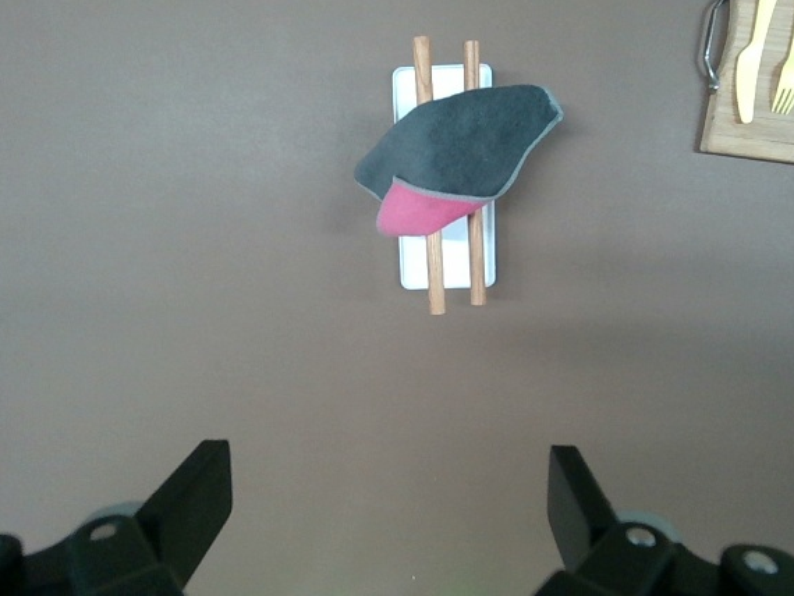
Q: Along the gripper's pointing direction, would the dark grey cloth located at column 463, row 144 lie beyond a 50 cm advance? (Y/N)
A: N
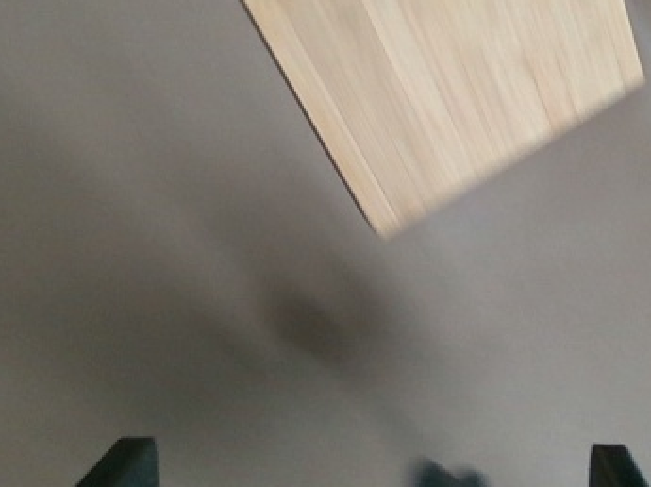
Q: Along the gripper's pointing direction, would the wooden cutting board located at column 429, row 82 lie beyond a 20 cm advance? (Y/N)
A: Y
